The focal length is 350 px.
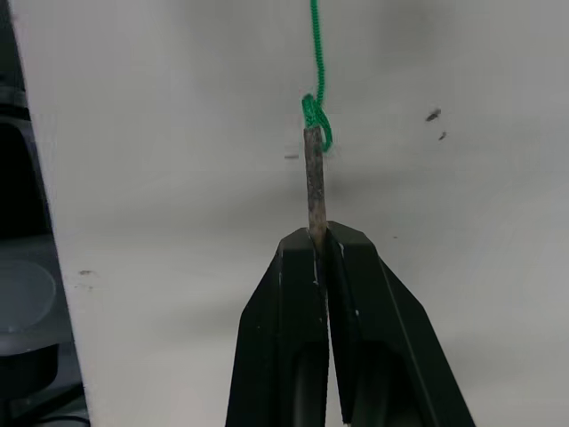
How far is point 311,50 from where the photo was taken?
14.3cm

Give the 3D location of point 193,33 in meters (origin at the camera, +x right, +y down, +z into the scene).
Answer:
(-0.039, -0.076, 0.145)

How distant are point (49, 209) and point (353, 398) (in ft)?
0.459

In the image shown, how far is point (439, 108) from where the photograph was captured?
145mm

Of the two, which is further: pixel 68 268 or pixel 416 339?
pixel 68 268

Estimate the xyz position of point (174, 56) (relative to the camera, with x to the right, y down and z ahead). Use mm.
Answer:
(-47, -65, 144)

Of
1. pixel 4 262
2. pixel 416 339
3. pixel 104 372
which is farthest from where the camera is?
pixel 4 262

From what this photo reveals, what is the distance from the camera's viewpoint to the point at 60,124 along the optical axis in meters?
0.144

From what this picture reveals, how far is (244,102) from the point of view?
0.143m

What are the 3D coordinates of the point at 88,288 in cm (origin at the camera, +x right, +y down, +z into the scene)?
(-8.0, 3.1, 14.0)

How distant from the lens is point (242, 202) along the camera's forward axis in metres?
0.142

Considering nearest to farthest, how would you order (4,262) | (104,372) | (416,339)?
(416,339) < (104,372) < (4,262)

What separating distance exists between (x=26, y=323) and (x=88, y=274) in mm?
182

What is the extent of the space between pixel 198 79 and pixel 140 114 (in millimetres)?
28

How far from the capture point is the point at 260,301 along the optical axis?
0.069 meters

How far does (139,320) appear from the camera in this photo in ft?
0.456

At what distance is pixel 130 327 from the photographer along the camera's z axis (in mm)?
139

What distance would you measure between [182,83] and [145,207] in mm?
54

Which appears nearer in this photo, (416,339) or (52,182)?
(416,339)

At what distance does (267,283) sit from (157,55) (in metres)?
0.119

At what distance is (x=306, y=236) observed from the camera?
8.7 cm

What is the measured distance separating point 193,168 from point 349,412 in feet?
0.351
